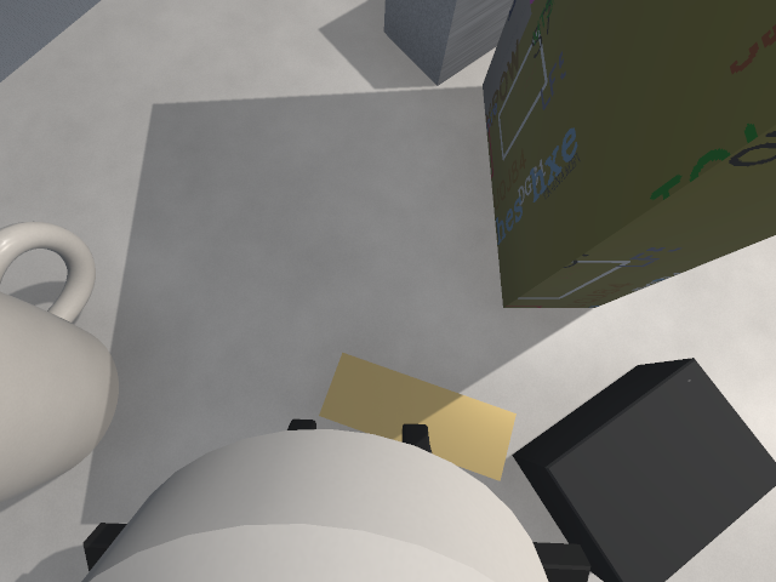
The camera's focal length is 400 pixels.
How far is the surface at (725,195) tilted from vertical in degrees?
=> 0 deg
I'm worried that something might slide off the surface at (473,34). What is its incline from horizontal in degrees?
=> 90 deg
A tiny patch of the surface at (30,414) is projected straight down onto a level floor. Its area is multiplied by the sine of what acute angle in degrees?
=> 3 deg
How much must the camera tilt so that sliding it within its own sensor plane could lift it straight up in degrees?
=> 74 deg
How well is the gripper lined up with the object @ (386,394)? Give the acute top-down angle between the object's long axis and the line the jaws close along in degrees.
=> 17 deg
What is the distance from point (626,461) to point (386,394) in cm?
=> 9 centimeters
